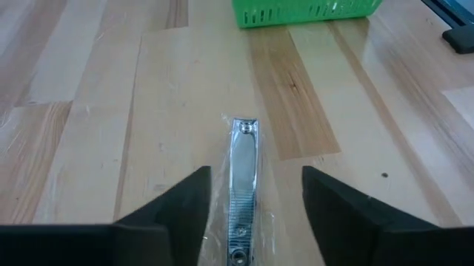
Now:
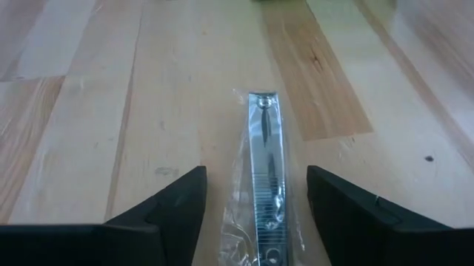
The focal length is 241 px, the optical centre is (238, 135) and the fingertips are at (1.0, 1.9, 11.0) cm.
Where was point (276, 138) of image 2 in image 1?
[253, 159]
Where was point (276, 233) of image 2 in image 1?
[244, 239]
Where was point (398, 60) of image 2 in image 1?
[365, 88]
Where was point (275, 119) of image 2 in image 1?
[253, 143]
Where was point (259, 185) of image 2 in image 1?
[235, 198]
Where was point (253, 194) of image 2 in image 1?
[229, 206]
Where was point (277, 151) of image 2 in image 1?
[252, 170]
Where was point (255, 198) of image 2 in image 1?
[230, 209]
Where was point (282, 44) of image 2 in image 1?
[265, 72]
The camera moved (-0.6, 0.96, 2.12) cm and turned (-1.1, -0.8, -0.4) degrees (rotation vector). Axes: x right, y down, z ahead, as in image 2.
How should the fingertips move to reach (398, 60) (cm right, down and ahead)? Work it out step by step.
Match in image 1: (365, 88)
Lens distortion: small
Without the rotation = (365, 88) rotated by (1.1, 0.8, 0.4) degrees = (370, 84)
Shift in x = 370 − 398 = -28 px
Pixels from centre = 370 − 238 = 132 px
Depth = (focal length × move right − pixels from centre × move ahead) / shift = (241 × (-0.6) − 132 × 2.12) / (-28) = (-144.6 − 279.84) / (-28) = -424.44 / (-28) = 15.2 cm
Right of the camera = (x − centre x) × depth / focal length = (398 − 238) × 15.2 / 241 = 10.1 cm
Down from the camera = (y − centre y) × depth / focal length = (60 − 135) × 15.2 / 241 = -4.7 cm
From the fingertips = (right, down, depth) − fingertips = (10.1, -4.7, 15.2) − (1.0, 1.9, 11.0) = (9.1, -6.6, 4.2) cm
Is that point where the fingertips would close? no
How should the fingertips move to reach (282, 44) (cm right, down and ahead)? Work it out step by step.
Match in image 1: (265, 72)
Lens distortion: small
Without the rotation = (265, 72) rotated by (1.1, 0.8, 0.4) degrees = (269, 67)
Shift in y = 67 − 44 = 23 px
Pixels from centre = 67 − 135 = -68 px
Depth = (focal length × move down − pixels from centre × move ahead) / shift = (241 × 0.96 − (-68) × 2.12) / 23 = (231.36 − (-144.16)) / 23 = 375.52 / 23 = 16.3 cm
Right of the camera = (x − centre x) × depth / focal length = (282 − 238) × 16.3 / 241 = 3.0 cm
Down from the camera = (y − centre y) × depth / focal length = (44 − 135) × 16.3 / 241 = -6.2 cm
From the fingertips = (right, down, depth) − fingertips = (3.0, -6.2, 16.3) − (1.0, 1.9, 11.0) = (2.0, -8.1, 5.3) cm
Is that point where the fingertips would close? no
